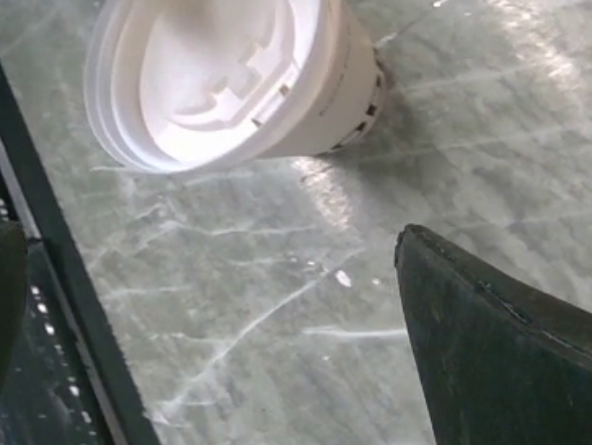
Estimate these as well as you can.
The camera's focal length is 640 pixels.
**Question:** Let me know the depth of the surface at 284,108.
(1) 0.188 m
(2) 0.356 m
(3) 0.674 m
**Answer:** 1

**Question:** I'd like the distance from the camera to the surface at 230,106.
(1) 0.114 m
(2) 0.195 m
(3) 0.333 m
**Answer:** 2

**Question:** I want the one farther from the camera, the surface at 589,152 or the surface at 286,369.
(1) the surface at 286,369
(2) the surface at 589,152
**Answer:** 1

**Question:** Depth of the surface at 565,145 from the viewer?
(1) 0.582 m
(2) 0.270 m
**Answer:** 2

